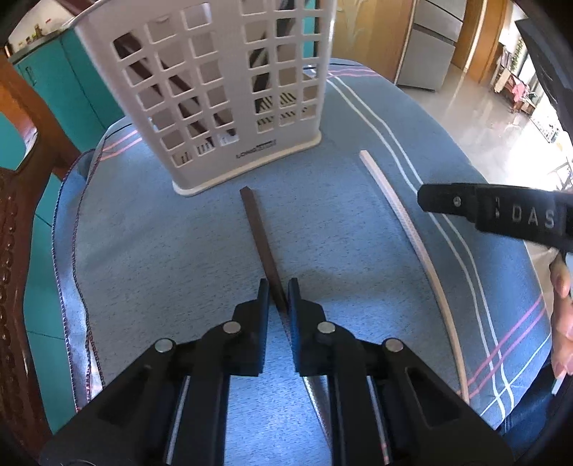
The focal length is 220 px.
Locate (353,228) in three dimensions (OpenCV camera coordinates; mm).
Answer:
(51, -2, 143)

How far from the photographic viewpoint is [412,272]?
0.13m

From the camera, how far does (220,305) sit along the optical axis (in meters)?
0.12

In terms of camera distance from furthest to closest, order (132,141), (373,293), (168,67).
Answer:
(132,141)
(373,293)
(168,67)

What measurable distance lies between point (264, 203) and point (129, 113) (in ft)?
0.36

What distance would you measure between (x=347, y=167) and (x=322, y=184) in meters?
0.03

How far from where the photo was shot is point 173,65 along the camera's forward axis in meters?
0.08

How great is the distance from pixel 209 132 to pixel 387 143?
15.2 cm

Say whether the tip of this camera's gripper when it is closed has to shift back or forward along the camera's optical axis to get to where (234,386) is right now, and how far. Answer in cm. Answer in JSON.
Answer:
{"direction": "back", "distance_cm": 2.9}

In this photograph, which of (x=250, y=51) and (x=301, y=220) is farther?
(x=301, y=220)

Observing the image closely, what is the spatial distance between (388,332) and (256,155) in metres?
0.16

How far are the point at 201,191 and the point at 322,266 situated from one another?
0.11m

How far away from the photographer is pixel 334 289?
0.13m

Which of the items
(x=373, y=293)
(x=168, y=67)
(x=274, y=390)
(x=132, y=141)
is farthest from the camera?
(x=132, y=141)

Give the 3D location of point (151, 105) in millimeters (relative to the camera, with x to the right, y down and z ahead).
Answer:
(-69, -68, 92)

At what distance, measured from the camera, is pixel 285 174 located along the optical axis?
0.544ft

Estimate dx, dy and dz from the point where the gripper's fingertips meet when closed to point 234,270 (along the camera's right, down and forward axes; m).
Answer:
(-0.026, -0.010, 0.004)

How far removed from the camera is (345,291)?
125mm

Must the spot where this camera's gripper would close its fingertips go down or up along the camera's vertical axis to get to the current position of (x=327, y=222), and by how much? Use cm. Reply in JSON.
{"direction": "up", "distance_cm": 4.1}

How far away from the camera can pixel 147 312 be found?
12.0 cm

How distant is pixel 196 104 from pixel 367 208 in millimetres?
132

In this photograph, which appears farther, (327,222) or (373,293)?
(327,222)

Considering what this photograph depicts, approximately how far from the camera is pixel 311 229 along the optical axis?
14.4cm

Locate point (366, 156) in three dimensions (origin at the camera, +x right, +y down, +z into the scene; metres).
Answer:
(0.075, -0.063, 0.168)

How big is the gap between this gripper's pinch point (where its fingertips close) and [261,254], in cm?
2.3

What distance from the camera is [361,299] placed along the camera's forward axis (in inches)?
4.80

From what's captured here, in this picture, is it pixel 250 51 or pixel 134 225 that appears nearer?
pixel 250 51
